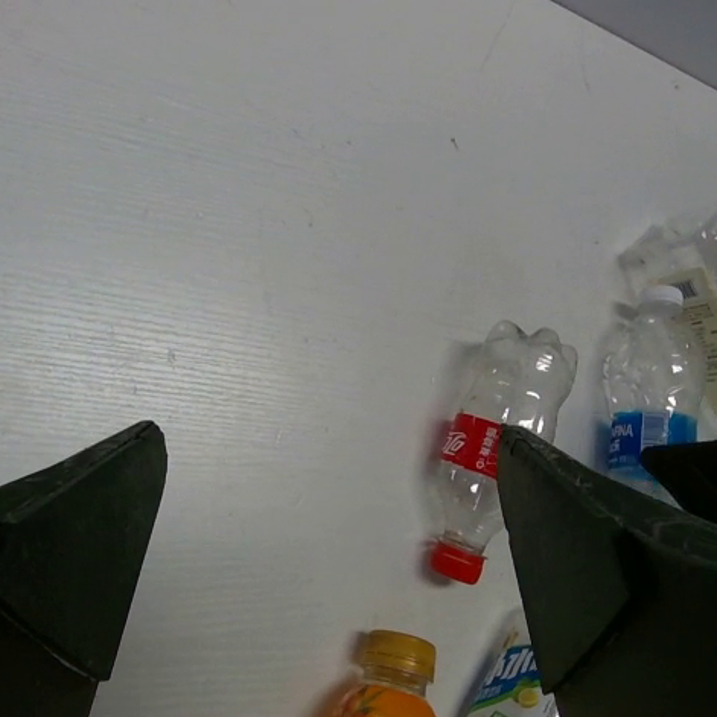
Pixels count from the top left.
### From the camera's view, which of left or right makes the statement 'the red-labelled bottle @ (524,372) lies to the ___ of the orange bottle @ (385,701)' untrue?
left

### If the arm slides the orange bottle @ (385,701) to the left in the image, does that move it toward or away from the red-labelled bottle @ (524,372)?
away from

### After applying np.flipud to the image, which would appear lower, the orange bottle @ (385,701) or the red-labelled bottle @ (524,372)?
the red-labelled bottle

